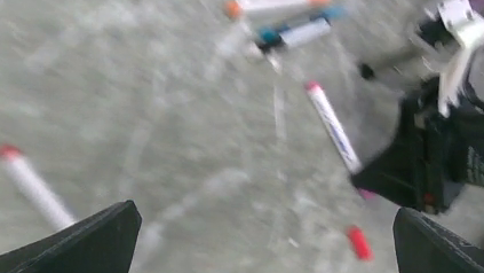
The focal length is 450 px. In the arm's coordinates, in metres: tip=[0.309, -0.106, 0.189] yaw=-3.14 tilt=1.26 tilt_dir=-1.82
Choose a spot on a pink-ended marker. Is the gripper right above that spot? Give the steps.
Pink-ended marker: at (315, 91)
Going straight down, the gripper lands at: (104, 253)
Offset right in the image: about 0.171 m
Offset up in the image: about 0.162 m
Image right, in the arm's axes = (cos(yaw), sin(yaw)) = (cos(-3.14), sin(-3.14)) = (-1.000, -0.002)
Image up, in the arm's axes = (-sin(yaw), cos(yaw)) = (0.002, -1.000)
Move = offset right * image right + offset up * image up = 0.171 * (-1.000, -0.002) + 0.162 * (0.002, -1.000) = (-0.171, -0.162) m
Target = tip + move = (0.309, -0.106) + (-0.171, -0.162) = (0.138, -0.268) m
Length of the move = sqrt((-0.171)^2 + (-0.162)^2) = 0.236 m
Lined up (within 0.02 m)? 0.236 >= 0.02, so no
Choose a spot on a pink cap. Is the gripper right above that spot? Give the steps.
Pink cap: at (5, 150)
Going straight down, the gripper lands at: (104, 253)
Offset right in the image: about -0.065 m
Offset up in the image: about 0.054 m
Image right, in the arm's axes = (cos(yaw), sin(yaw)) = (cos(-3.14), sin(-3.14)) = (-1.000, -0.002)
Image up, in the arm's axes = (-sin(yaw), cos(yaw)) = (0.002, -1.000)
Move = offset right * image right + offset up * image up = -0.065 * (-1.000, -0.002) + 0.054 * (0.002, -1.000) = (0.065, -0.054) m
Target = tip + move = (0.309, -0.106) + (0.065, -0.054) = (0.374, -0.160) m
Length of the move = sqrt(0.065^2 + (-0.054)^2) = 0.085 m
Lined up (within 0.02 m)? 0.085 >= 0.02, so no
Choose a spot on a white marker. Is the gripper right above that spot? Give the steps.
White marker: at (254, 5)
Going straight down, the gripper lands at: (104, 253)
Offset right in the image: about 0.095 m
Offset up in the image: about 0.217 m
Image right, in the arm's axes = (cos(yaw), sin(yaw)) = (cos(-3.14), sin(-3.14)) = (-1.000, -0.002)
Image up, in the arm's axes = (-sin(yaw), cos(yaw)) = (0.002, -1.000)
Move = offset right * image right + offset up * image up = 0.095 * (-1.000, -0.002) + 0.217 * (0.002, -1.000) = (-0.095, -0.217) m
Target = tip + move = (0.309, -0.106) + (-0.095, -0.217) = (0.214, -0.323) m
Length of the move = sqrt((-0.095)^2 + (-0.217)^2) = 0.237 m
Lined up (within 0.02 m)? 0.237 >= 0.02, so no
